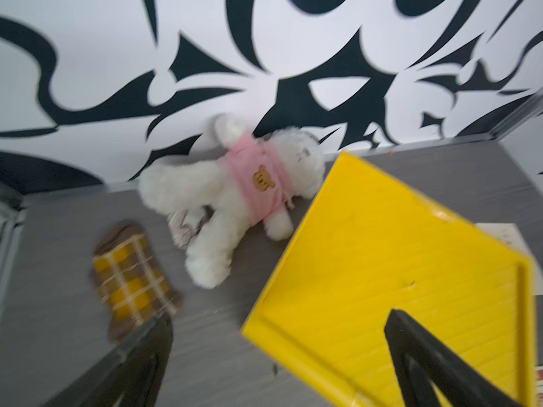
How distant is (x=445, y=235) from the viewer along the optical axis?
211 mm

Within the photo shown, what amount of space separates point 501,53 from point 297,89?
0.430 metres

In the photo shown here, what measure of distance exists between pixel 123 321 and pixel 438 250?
39.3cm

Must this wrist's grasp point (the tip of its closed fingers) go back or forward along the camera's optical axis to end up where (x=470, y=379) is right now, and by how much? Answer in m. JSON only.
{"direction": "back", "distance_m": 0.041}

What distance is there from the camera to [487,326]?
0.594 feet

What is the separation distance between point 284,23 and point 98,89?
0.838 ft

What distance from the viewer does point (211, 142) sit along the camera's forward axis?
1.398ft

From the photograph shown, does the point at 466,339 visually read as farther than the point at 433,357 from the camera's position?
Yes

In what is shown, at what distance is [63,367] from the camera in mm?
310

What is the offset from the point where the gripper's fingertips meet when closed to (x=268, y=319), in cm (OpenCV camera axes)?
(-0.4, 2.8, 6.3)

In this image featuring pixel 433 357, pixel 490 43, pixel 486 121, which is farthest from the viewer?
pixel 486 121

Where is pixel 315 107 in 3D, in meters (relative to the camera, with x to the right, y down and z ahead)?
(0.085, -0.172, 0.428)

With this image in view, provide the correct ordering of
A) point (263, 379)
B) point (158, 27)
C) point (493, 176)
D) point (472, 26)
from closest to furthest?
point (158, 27), point (263, 379), point (472, 26), point (493, 176)

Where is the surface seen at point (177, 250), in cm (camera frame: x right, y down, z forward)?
(-15.9, 7.4, 39.1)

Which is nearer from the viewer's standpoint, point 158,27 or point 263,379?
point 158,27

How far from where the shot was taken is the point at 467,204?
0.523m

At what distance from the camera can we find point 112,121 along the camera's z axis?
33.5cm

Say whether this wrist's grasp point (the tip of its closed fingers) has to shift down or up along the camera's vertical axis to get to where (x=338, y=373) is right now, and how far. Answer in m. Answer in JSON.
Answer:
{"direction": "down", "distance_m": 0.057}

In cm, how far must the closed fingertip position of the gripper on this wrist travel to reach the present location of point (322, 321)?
8.1

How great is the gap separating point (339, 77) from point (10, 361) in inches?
23.97

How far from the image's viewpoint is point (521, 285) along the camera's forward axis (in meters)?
0.199

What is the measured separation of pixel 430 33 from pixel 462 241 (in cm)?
34.4

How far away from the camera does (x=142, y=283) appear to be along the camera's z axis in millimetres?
349

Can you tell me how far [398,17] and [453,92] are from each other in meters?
0.279

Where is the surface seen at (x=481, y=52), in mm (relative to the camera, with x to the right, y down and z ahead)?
(409, -275, 425)

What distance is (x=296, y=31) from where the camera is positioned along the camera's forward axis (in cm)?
30.5
